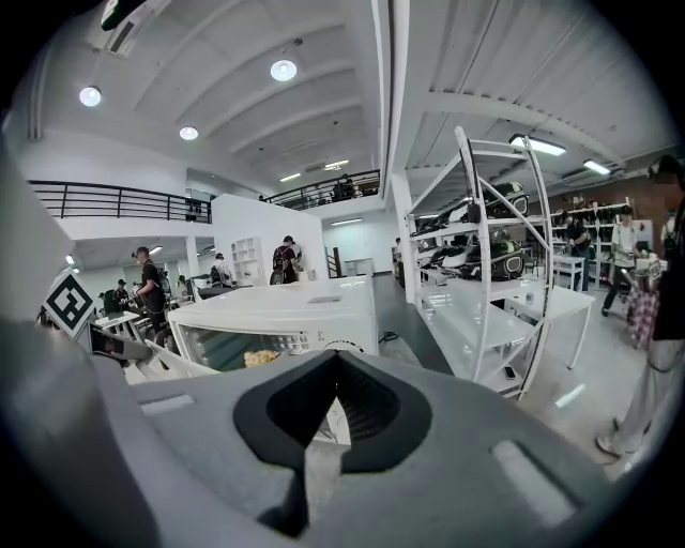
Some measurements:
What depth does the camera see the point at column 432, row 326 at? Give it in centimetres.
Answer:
~190.7 cm
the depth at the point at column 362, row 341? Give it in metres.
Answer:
~0.160 m
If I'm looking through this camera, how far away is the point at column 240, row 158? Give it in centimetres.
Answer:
~515.2 cm
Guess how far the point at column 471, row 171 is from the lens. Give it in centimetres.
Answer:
~64.0 cm
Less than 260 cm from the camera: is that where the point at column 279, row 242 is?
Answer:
No
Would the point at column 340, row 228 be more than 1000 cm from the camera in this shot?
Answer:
No
